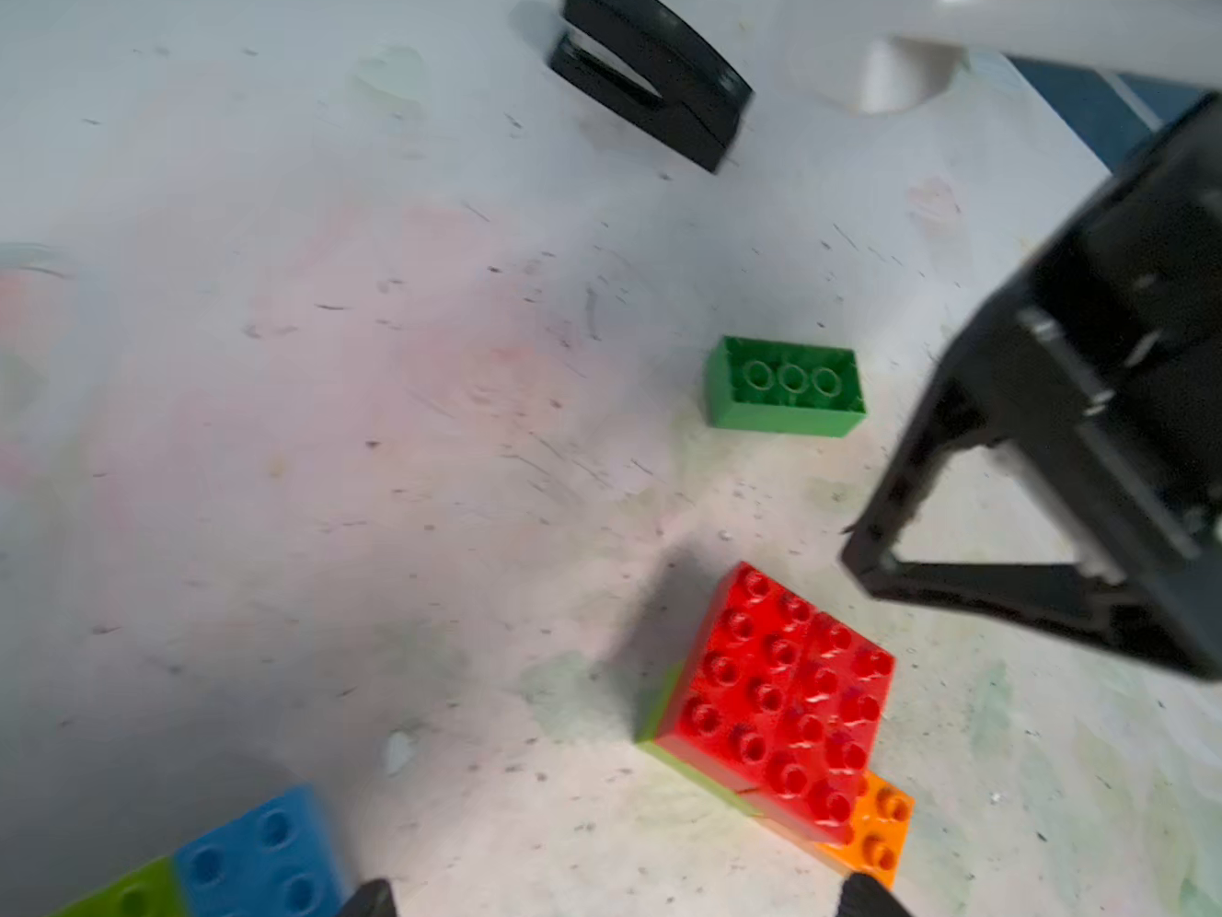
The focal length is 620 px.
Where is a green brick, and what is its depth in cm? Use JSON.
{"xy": [776, 388], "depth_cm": 26.2}
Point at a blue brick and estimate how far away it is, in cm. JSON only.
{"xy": [260, 879], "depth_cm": 15.5}
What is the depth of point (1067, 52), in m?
0.100
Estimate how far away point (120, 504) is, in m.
0.210
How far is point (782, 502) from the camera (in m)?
0.267
